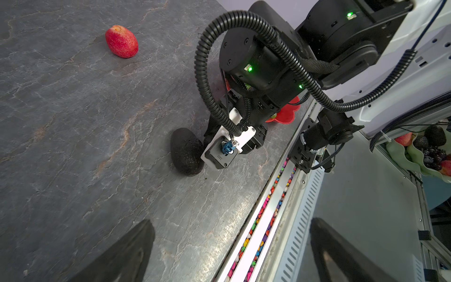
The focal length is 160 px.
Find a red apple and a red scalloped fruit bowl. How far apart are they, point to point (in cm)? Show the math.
Red apple: at (121, 39), depth ~ 32.2 cm
Red scalloped fruit bowl: at (285, 115), depth ~ 44.4 cm
Offset across the image ~ 40.1 cm
Depth offset = 44.4 - 32.2 = 12.2 cm
Distance = sqrt(offset across the image**2 + depth offset**2) = sqrt(40.1**2 + 12.2**2) = 41.9 cm
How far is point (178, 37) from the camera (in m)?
0.462
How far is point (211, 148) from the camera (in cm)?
20.9
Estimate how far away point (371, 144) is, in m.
0.630
